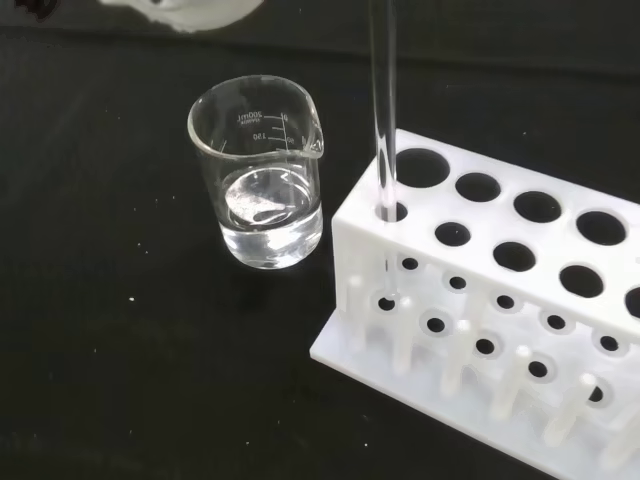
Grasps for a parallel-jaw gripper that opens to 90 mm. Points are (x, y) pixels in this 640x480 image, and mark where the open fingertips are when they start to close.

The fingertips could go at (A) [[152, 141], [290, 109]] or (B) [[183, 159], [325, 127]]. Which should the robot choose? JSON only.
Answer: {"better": "B", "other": "slips"}

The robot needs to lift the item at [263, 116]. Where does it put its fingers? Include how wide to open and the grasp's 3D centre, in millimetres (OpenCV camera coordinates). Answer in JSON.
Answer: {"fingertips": [[179, 171], [337, 142]], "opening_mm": 89, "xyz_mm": [-35, -47, 340]}

